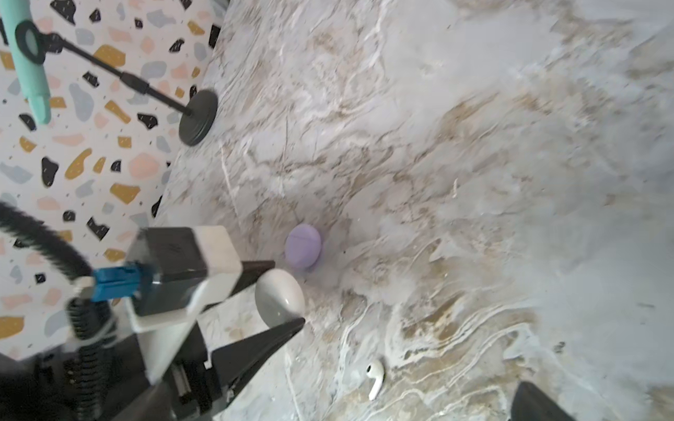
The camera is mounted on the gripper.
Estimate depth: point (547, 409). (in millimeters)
Point (547, 409) sits about 80 millimeters away.
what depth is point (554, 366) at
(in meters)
The camera is 0.248 meters from point (554, 366).
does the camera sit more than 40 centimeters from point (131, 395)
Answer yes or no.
no
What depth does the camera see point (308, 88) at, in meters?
The depth is 0.520 meters.
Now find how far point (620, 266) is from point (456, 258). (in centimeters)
The distance is about 11.5 centimeters.
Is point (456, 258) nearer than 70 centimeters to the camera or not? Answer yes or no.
yes
